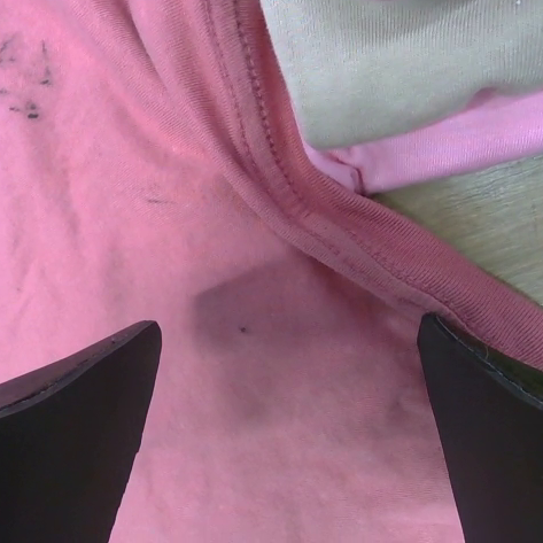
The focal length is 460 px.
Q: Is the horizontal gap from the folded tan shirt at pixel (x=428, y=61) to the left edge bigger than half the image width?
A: Yes
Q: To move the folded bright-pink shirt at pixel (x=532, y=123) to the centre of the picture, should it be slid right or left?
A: Left
